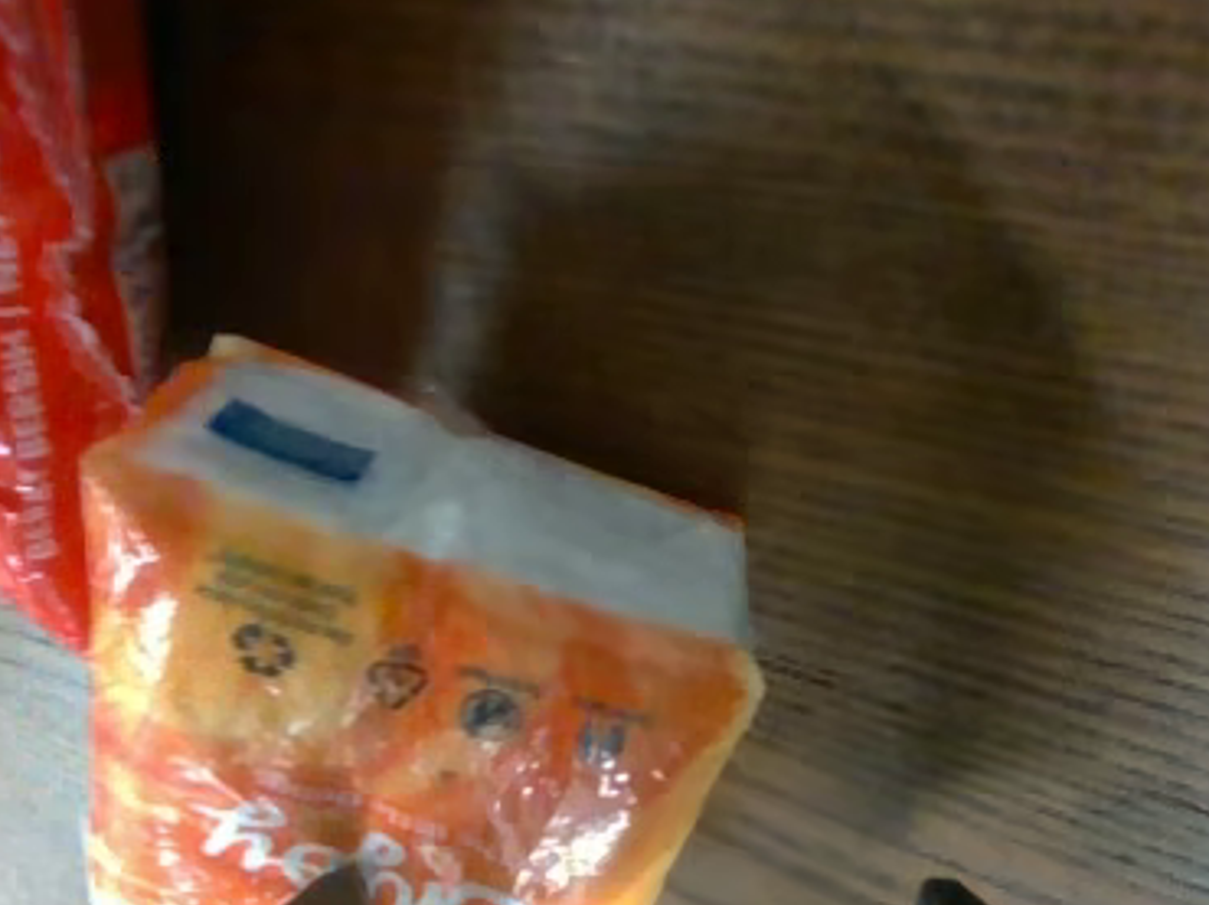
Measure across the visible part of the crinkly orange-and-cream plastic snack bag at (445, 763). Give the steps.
Physical size ≈ 5.1 cm
Edges: (94, 632), (673, 848)
Apparent size = √((673 − 94)² + (848 − 632)²) = 618 px
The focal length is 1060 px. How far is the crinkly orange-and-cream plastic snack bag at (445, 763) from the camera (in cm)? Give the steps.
Distance from the camera = focal length × physical size / apparent size = 1060 × 5.1 / 618 = 8.7 cm
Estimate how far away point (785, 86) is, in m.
0.082
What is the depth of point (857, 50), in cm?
7.9
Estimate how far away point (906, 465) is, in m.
0.090
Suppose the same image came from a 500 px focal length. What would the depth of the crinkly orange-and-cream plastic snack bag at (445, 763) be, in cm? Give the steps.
Distance from the camera = focal length × physical size / apparent size = 500 × 5.1 / 618 = 4.1 cm
